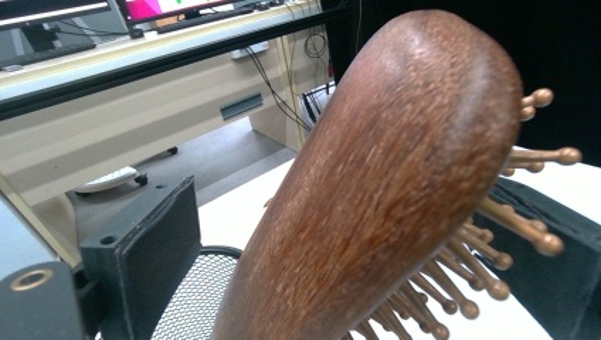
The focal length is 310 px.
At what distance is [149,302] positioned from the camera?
0.235 feet

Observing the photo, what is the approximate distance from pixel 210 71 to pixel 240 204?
1.030 metres

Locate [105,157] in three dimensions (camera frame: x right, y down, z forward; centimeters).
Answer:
(-75.5, -4.7, 117.9)

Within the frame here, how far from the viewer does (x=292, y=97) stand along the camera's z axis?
1541 millimetres

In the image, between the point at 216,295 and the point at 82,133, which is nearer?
the point at 216,295

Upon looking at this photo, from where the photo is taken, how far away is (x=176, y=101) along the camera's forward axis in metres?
1.244

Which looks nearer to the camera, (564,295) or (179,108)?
(564,295)

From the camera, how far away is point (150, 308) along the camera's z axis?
0.237 feet

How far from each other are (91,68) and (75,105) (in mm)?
156

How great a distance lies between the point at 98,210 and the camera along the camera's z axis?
159.1 centimetres

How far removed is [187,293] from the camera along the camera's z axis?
0.170 meters

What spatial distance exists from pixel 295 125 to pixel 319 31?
0.471 m

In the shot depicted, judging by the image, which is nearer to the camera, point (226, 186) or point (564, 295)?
point (564, 295)

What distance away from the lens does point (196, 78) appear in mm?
1252

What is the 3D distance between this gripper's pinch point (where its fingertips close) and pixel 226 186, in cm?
150.0

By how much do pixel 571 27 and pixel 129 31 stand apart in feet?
5.165

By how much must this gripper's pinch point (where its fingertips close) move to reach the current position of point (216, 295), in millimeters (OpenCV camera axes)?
(-58, 64, 61)

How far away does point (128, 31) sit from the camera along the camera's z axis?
52.70 inches

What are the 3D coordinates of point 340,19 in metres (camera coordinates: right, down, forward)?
(0.152, -0.579, 1.174)

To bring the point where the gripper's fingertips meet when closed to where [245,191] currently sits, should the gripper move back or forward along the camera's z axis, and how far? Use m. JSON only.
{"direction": "forward", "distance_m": 0.310}

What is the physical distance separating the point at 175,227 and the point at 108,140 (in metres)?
1.288

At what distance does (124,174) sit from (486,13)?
179.8 cm

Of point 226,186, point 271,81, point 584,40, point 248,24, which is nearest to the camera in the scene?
point 584,40

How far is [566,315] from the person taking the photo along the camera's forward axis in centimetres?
6.3

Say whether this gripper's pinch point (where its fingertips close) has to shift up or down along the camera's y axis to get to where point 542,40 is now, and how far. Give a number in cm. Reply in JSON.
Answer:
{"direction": "up", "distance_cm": 39.8}

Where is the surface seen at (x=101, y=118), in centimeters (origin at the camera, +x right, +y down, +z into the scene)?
(-73.1, -18.9, 111.6)

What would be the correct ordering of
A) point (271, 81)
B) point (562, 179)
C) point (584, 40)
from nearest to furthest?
point (562, 179) → point (584, 40) → point (271, 81)
